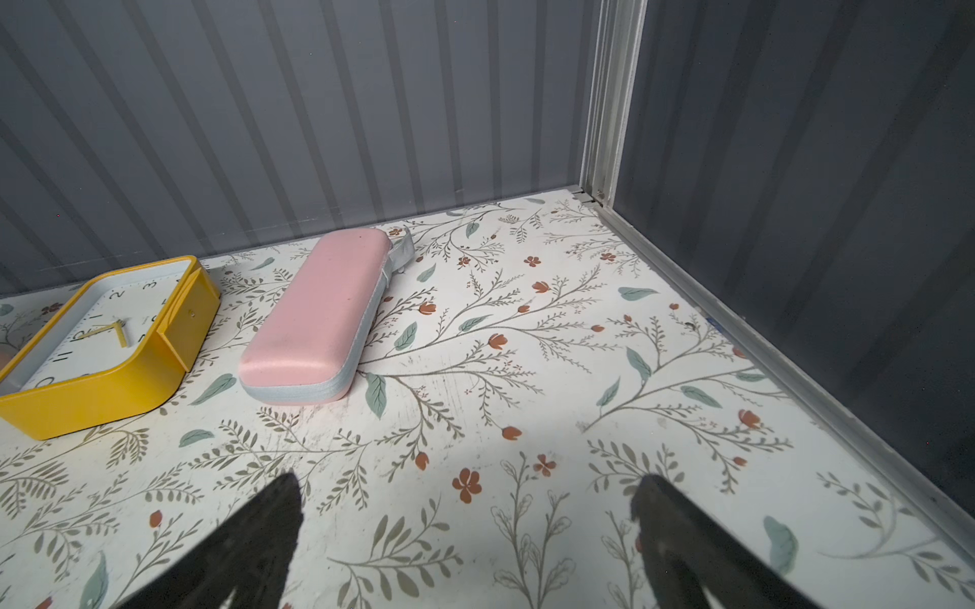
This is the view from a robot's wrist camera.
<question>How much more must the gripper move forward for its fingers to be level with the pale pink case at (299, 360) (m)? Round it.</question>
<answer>Approximately 0.12 m</answer>
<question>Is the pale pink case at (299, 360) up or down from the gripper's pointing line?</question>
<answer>Down</answer>
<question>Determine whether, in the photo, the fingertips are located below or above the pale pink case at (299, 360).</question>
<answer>Below</answer>
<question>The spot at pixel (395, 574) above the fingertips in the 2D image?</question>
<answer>No</answer>
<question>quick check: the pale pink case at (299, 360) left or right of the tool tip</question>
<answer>Left</answer>
